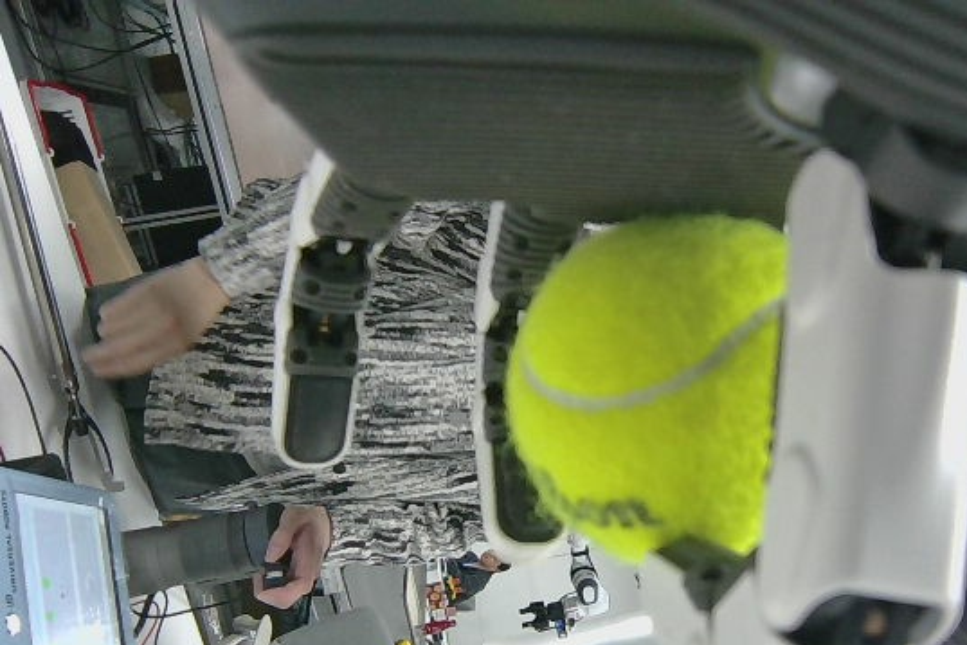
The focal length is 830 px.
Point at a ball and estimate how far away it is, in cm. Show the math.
Location: (652, 384)
Edges: (626, 561), (656, 218)
Size in pixels = sqrt((656 - 626)**2 + (561 - 218)**2) = 344 px
Actual size ~ 4.6 cm
Distance = focal length * actual size / size in pixels = 830 * 4.6 / 344 = 11.1 cm
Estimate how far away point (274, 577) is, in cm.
90.7
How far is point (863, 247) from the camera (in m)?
0.068
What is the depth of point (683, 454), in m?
0.105
